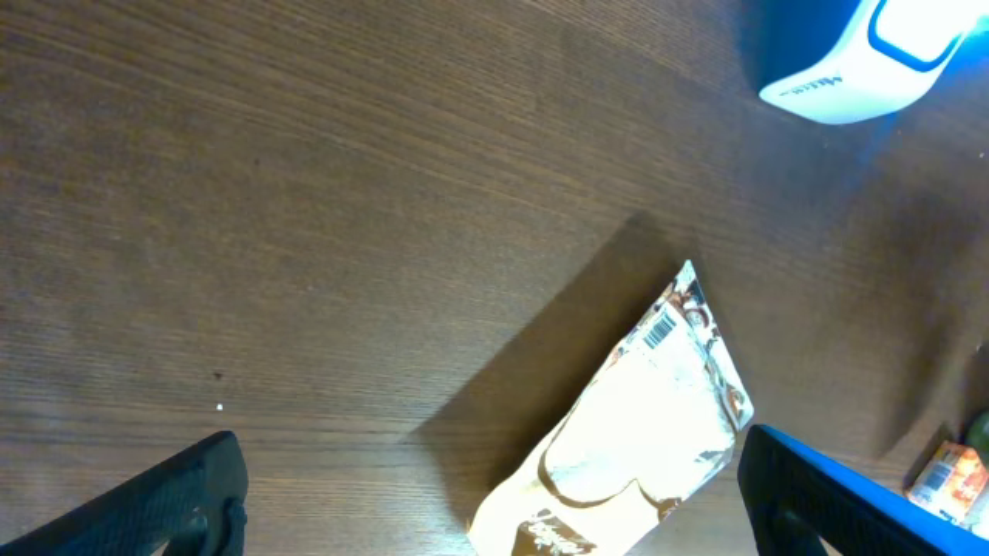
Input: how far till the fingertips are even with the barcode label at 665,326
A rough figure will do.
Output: 8in.
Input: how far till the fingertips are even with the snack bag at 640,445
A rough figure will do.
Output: 7in.
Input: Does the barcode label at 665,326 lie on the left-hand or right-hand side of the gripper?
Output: Right.
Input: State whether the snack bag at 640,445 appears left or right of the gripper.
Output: Right.
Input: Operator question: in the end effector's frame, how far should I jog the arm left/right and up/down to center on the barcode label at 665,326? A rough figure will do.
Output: 4in right / 4in down.
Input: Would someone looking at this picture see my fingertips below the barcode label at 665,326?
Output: Yes.
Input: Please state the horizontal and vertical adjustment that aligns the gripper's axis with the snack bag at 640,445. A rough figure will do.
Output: 4in right / 7in down.
